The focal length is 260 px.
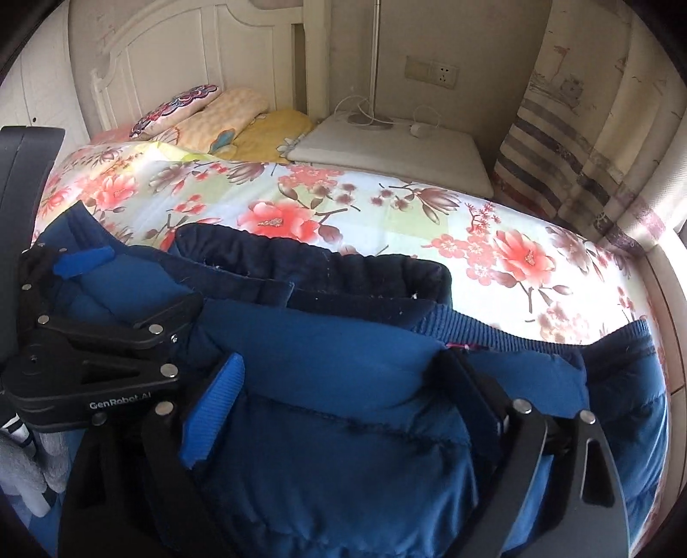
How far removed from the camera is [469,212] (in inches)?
9.53

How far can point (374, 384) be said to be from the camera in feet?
0.33

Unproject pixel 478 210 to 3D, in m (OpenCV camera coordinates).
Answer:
(0.140, -0.074, 0.244)

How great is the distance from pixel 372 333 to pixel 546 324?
160 millimetres

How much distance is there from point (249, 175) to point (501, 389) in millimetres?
301

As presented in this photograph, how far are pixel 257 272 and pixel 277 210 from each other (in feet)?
0.29

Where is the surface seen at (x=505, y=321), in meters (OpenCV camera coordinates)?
(0.119, 0.029, 0.168)

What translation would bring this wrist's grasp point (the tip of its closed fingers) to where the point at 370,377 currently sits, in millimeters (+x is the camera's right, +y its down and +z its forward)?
(10, 1, -28)

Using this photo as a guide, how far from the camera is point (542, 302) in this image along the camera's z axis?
0.18 meters

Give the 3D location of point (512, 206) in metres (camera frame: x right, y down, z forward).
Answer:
(0.436, -0.197, 0.567)

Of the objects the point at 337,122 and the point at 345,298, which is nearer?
the point at 345,298

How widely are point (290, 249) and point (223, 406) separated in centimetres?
11.7

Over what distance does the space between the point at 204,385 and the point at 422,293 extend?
122 mm

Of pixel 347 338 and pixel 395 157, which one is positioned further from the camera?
pixel 395 157

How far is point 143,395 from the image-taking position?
7.1cm

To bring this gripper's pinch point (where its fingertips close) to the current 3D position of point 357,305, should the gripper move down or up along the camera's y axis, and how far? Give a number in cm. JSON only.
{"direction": "up", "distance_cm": 2.5}

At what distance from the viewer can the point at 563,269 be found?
0.663 feet

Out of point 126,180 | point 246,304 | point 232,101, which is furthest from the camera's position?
point 232,101

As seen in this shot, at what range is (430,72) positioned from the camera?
61.6cm

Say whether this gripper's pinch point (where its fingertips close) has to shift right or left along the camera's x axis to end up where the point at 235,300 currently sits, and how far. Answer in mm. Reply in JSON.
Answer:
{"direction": "left", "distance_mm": 63}

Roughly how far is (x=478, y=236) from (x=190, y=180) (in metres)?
0.33

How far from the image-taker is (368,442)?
0.286 ft

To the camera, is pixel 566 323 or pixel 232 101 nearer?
pixel 566 323

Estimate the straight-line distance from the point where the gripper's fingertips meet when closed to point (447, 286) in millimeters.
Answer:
72

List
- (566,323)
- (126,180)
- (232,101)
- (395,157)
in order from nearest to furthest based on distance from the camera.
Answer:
(566,323) < (126,180) < (395,157) < (232,101)

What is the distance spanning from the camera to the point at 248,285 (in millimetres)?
150

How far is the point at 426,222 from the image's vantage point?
229 millimetres
